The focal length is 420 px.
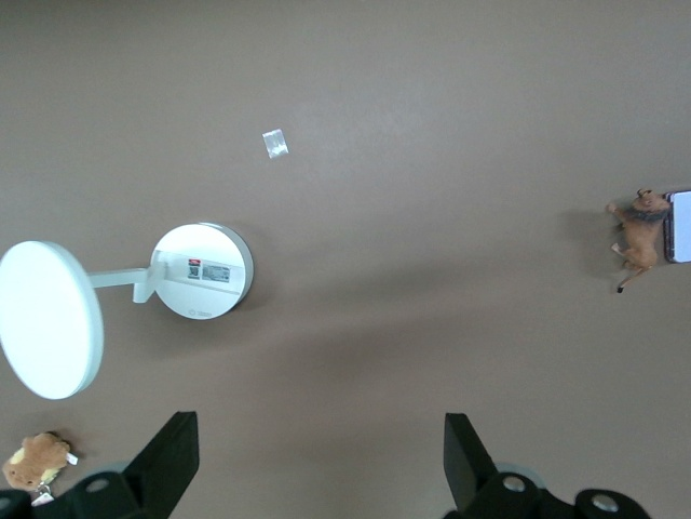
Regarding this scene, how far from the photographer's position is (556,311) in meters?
0.53

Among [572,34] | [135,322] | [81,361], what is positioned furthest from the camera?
[135,322]

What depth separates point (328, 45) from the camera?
489 mm

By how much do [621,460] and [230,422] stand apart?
1.733ft

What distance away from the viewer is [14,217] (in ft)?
1.75

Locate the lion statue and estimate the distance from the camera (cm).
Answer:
(637, 236), 48.4 cm

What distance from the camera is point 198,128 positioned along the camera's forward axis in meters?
0.51

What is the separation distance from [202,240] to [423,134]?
29.3 cm

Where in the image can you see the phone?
(680, 225)

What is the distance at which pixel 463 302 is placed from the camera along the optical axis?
530 millimetres

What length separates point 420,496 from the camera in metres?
0.57

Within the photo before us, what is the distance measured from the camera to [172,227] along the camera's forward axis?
0.53 m

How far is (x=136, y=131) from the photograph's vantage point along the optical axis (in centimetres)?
51.2

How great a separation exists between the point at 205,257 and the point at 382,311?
22.9 cm

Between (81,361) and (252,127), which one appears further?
(252,127)

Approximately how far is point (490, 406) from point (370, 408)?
158 millimetres

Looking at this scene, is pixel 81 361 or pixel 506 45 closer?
pixel 81 361

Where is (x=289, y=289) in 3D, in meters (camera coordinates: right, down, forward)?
(-0.075, 0.032, 0.536)

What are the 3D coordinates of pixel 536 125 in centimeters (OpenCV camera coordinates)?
(22.2, -16.4, 49.4)
